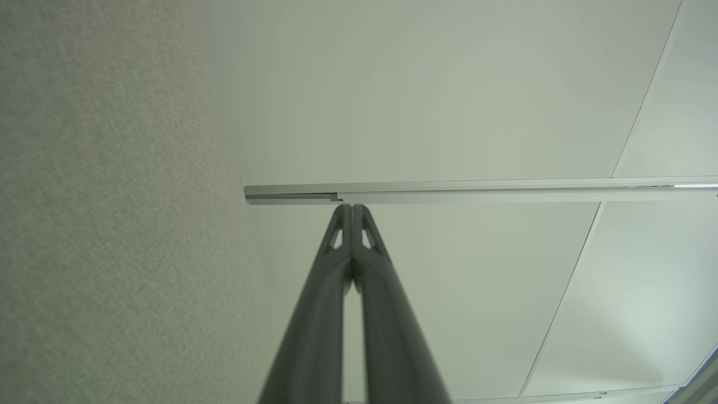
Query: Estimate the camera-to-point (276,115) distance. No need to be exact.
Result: 59 centimetres
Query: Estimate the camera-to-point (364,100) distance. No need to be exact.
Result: 58 centimetres
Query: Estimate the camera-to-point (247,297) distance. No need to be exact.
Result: 39 centimetres
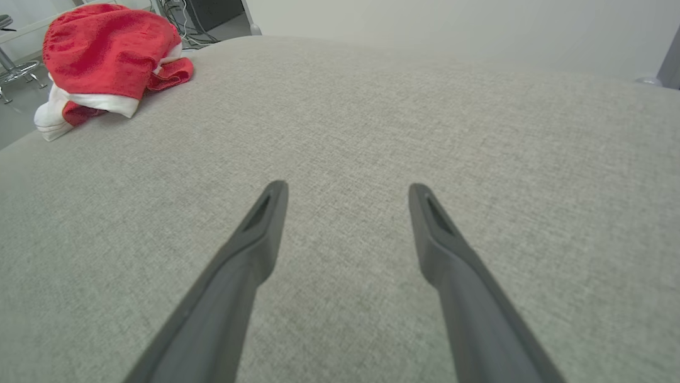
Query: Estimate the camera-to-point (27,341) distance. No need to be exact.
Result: 15 centimetres
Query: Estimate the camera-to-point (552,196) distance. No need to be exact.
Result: 16 centimetres
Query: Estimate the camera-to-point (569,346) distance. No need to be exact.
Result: 11 centimetres
